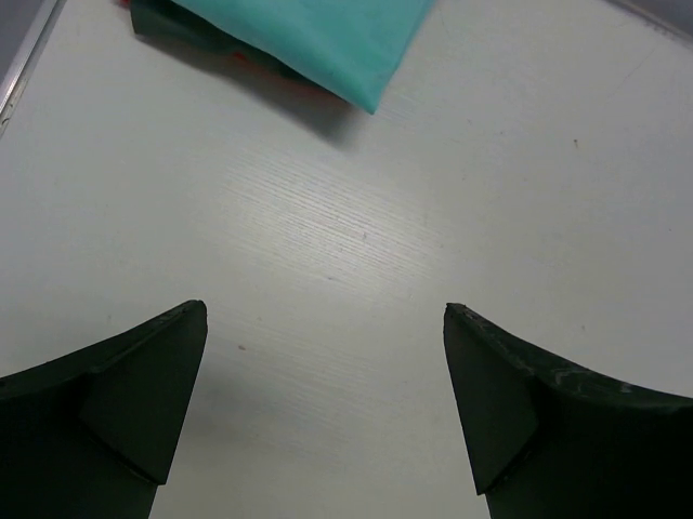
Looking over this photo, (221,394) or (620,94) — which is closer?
(221,394)

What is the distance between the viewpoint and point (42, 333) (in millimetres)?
353

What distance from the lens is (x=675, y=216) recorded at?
47.8 centimetres

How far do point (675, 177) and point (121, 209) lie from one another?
1.927 ft

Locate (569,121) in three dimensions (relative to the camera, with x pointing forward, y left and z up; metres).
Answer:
(0.458, -0.251, 0.154)

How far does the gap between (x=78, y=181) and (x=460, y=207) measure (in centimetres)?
35.4

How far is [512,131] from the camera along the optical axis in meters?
0.44

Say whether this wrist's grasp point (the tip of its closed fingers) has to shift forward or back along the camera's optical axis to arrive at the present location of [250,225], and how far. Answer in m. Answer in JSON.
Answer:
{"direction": "forward", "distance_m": 0.239}

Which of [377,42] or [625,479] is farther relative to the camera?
[377,42]

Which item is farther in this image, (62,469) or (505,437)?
(505,437)

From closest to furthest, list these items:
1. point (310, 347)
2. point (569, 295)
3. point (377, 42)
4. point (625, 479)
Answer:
point (625, 479), point (377, 42), point (310, 347), point (569, 295)

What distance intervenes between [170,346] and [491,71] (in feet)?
1.46

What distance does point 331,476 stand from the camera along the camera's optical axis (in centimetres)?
39.2

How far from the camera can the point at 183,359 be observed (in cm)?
12.9

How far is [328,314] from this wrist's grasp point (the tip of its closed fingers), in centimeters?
25.1

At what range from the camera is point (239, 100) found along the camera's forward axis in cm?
39.2

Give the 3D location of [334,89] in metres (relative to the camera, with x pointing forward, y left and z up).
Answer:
(0.352, 0.004, 0.145)

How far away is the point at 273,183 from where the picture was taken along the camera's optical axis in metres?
0.39

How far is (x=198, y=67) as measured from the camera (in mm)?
386

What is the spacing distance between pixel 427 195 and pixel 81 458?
384 mm

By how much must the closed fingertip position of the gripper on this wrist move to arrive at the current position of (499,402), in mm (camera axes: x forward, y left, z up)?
(-52, -43, -15)

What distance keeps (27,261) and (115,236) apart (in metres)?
0.07

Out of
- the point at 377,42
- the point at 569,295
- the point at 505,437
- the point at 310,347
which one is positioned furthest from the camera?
the point at 569,295

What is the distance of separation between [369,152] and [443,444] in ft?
0.97

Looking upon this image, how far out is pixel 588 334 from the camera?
45.0cm

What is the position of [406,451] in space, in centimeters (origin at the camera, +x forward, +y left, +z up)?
(40.7, -6.6, -18.1)

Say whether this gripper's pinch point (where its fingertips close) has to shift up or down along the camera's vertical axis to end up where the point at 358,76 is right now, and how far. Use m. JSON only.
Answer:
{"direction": "up", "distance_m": 0.169}
